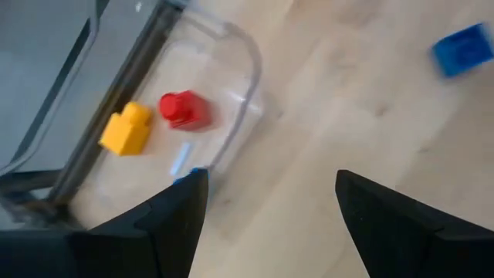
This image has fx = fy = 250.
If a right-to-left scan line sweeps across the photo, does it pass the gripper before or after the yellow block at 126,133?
Before
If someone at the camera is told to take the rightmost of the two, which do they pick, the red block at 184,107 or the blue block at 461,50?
The blue block
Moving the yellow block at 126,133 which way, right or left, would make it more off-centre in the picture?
Left
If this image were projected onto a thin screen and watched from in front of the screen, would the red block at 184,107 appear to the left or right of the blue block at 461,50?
Left
